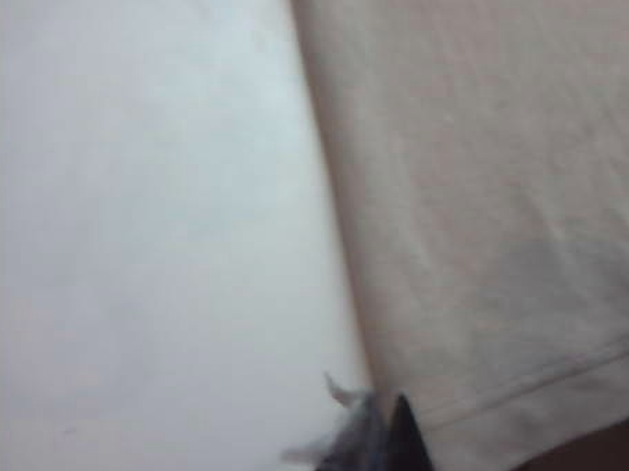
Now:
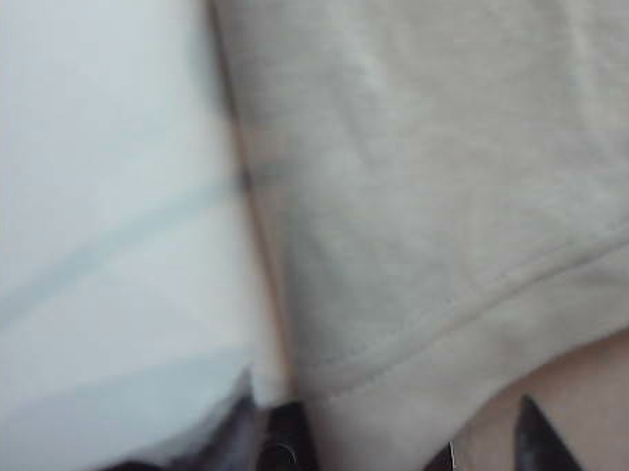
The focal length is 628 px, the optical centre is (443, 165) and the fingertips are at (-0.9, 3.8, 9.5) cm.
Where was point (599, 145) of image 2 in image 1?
[580, 294]
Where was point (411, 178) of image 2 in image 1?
[451, 316]
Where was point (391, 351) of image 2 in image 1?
[445, 416]
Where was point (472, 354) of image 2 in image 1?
[501, 429]
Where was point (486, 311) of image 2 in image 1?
[508, 401]
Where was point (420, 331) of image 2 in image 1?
[462, 407]
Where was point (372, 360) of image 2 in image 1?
[433, 421]
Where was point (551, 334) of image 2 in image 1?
[561, 423]
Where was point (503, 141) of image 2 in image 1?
[510, 294]
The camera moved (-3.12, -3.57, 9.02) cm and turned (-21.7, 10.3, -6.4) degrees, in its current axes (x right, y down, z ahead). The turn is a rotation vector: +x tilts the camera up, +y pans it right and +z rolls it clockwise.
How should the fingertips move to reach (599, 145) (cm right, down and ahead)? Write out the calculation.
In image 1: (580, 294)
Lens distortion: small
Without the rotation = (580, 294) rotated by (21.7, -10.3, 6.4) degrees = (462, 61)
Parallax in x = 462 − 599 = -137 px
Pixels from centre = 462 − 443 = 19 px
Depth = (focal length × move right − pixels from centre × move ahead) / parallax = (628 × (-3.12) − 19 × 9.02) / (-137) = (-1959.36 − 171.38) / (-137) = -2130.74 / (-137) = 15.6 cm
Right of the camera = (x − centre x) × depth / focal length = (599 − 443) × 15.6 / 628 = 3.9 cm
Down from the camera = (y − centre y) × depth / focal length = (145 − 165) × 15.6 / 628 = -0.5 cm
Offset = (right, down, depth) − fingertips = (3.9, -0.5, 15.6) − (-0.9, 3.8, 9.5) = (4.8, -4.3, 6.1) cm
Between the fingers? no
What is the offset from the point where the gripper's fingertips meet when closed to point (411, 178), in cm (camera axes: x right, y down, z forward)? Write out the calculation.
In image 1: (451, 316)
Lens distortion: small
Without the rotation = (451, 316) rotated by (21.7, -10.3, 6.4) degrees = (333, 69)
Parallax in y = 69 − 178 = -109 px
Pixels from centre = 69 − 165 = -96 px
Depth = (focal length × move down − pixels from centre × move ahead) / parallax = (628 × (-3.57) − (-96) × 9.02) / (-109) = (-2241.96 − (-865.92)) / (-109) = -1376.04 / (-109) = 12.6 cm
Right of the camera = (x − centre x) × depth / focal length = (411 − 443) × 12.6 / 628 = -0.6 cm
Down from the camera = (y − centre y) × depth / focal length = (178 − 165) × 12.6 / 628 = 0.3 cm
Offset = (right, down, depth) − fingertips = (-0.6, 0.3, 12.6) − (-0.9, 3.8, 9.5) = (0.3, -3.5, 3.1) cm
Between the fingers? no
